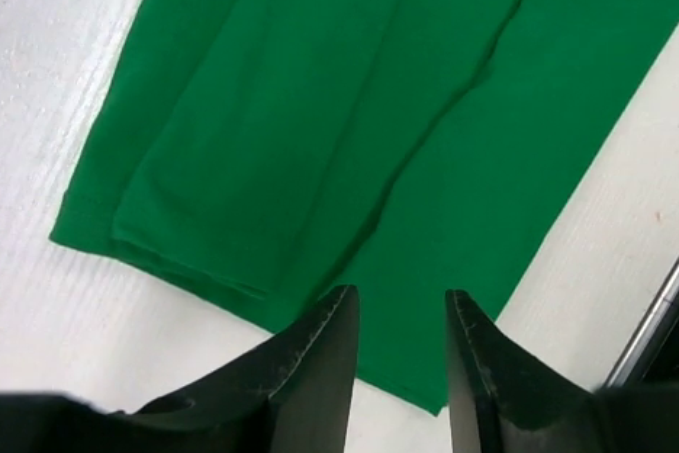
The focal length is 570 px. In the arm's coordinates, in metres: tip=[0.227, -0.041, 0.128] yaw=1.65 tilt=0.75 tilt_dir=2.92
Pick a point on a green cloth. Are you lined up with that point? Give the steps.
Green cloth: pixel (375, 79)
Going straight down, the gripper lands at: (343, 232)
Error right in the picture ≈ 0.014 m
Error up in the picture ≈ 0.067 m
Picture right, in the arm's axes = (cos(yaw), sin(yaw)) = (cos(1.65), sin(1.65)) = (-0.079, 0.997)
Picture up, in the arm's axes = (-sin(yaw), cos(yaw)) = (-0.997, -0.079)
Move = error right × picture right + error up × picture up = 0.014 × (-0.079, 0.997) + 0.067 × (-0.997, -0.079) = (-0.068, 0.009) m
Goal = tip + move = (0.227, -0.041) + (-0.068, 0.009) = (0.159, -0.032) m
Distance to move = √((-0.068)² + 0.009²) = 0.069 m
Lined up (within 0.02 m)? 0.069 ≥ 0.02, so no
